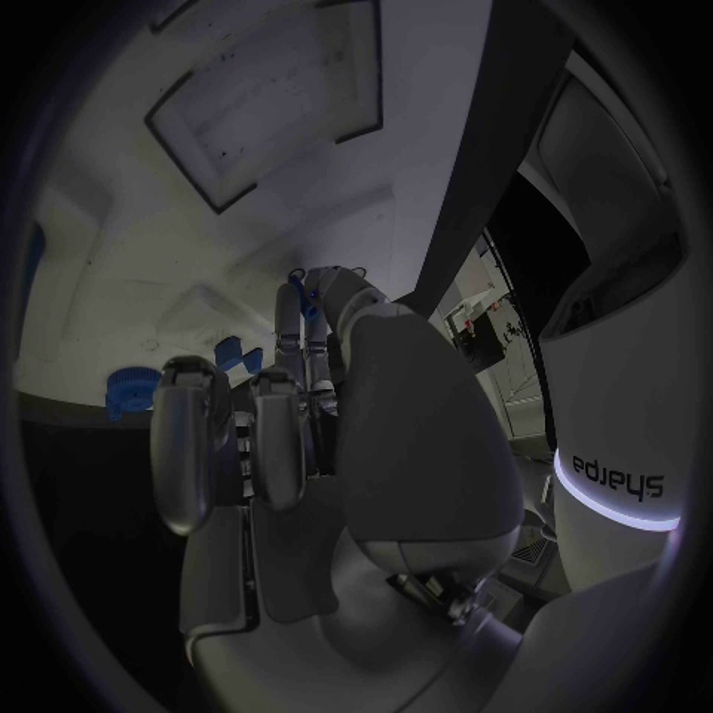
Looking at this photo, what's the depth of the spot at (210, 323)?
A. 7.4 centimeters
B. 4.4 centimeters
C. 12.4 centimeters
C
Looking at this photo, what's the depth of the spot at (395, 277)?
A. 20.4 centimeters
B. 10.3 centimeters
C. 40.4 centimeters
A
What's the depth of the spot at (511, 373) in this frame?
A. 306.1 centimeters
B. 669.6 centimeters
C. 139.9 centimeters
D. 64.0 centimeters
A
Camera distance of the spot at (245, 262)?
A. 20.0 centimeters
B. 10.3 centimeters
B
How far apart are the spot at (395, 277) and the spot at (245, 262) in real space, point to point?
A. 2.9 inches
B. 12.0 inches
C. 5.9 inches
C
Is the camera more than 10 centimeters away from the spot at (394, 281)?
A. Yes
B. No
A
